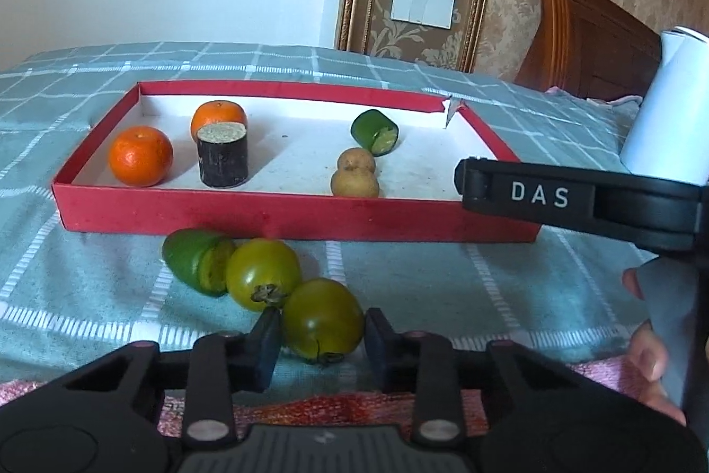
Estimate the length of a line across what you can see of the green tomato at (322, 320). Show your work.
True size ≈ 3.4 cm
Edge pixels: (321, 277), (324, 360)
Apparent size = √((324 - 321)² + (360 - 277)²) = 83 px
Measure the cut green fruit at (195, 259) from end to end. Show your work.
True size ≈ 2.9 cm
Edge pixels: (190, 288), (202, 228)
Apparent size = √((202 - 190)² + (288 - 228)²) = 61 px
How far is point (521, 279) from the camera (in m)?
0.22
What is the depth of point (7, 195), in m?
0.22
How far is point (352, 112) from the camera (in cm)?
37.3
